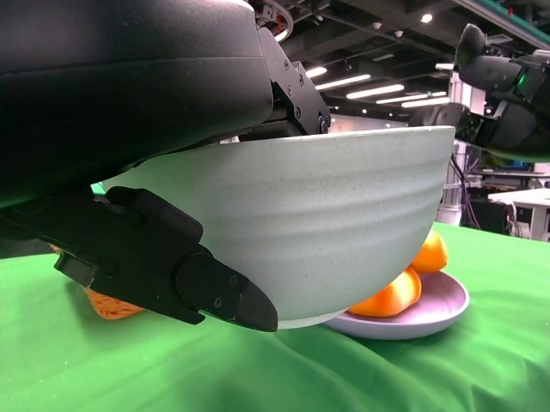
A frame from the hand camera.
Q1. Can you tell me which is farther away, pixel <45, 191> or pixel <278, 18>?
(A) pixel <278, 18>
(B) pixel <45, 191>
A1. (A) pixel <278, 18>

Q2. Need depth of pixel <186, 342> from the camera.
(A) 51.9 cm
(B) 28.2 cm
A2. (B) 28.2 cm

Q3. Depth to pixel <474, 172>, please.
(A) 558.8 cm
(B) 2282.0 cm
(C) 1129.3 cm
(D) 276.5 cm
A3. (D) 276.5 cm

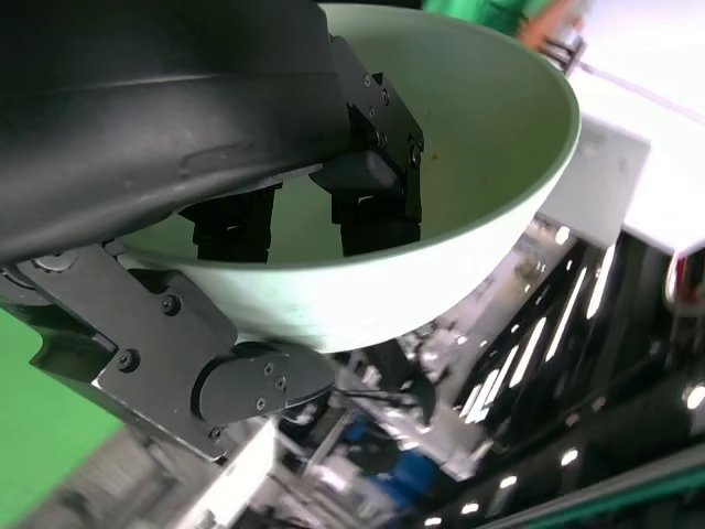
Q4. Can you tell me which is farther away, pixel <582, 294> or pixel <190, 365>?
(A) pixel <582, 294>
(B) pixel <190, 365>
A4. (A) pixel <582, 294>

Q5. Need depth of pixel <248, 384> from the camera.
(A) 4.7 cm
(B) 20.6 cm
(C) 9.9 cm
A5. (C) 9.9 cm

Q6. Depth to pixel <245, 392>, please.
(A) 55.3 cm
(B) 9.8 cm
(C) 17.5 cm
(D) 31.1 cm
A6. (B) 9.8 cm

